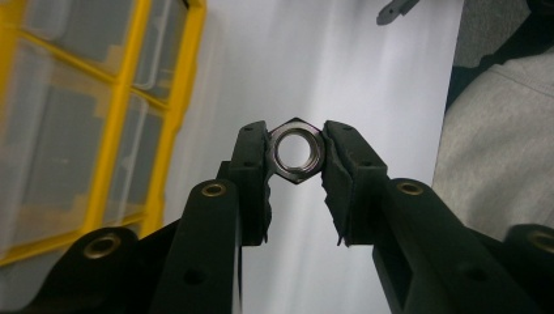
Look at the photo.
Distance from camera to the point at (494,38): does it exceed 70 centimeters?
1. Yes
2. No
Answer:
1
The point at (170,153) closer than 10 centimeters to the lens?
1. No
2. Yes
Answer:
1
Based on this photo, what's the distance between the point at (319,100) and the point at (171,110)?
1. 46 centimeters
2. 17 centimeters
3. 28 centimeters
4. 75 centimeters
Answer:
2
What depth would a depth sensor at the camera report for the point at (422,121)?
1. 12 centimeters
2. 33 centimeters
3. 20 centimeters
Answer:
2
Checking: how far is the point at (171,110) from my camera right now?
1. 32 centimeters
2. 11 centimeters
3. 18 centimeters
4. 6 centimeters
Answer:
1
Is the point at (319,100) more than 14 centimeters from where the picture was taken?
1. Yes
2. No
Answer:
1
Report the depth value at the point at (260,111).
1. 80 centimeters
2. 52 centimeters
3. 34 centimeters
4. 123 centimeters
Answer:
3
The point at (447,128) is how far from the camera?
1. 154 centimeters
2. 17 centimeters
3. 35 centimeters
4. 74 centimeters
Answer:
3
